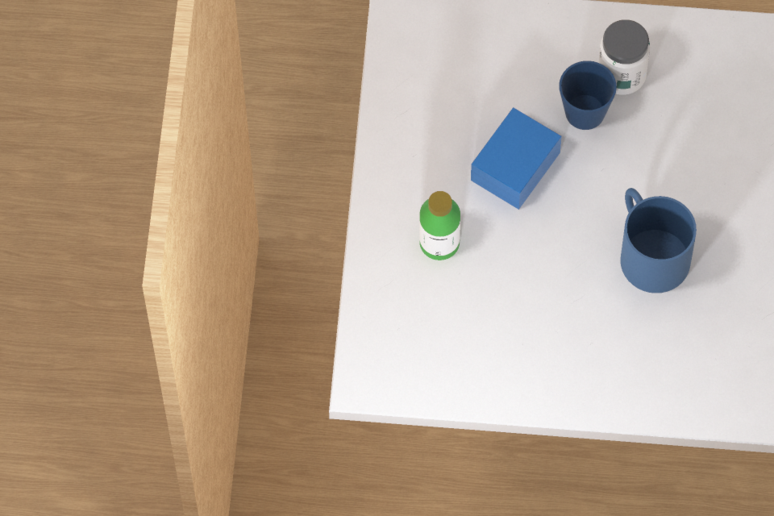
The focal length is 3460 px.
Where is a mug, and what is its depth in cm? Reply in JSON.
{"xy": [656, 242], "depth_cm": 447.9}
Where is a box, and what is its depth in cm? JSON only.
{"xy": [515, 158], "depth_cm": 447.6}
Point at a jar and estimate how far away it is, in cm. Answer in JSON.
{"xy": [626, 54], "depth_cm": 447.9}
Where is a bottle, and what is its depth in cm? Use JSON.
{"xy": [439, 226], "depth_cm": 439.0}
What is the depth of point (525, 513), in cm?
528.2
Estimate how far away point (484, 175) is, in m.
4.48
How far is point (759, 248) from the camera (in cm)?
447.9
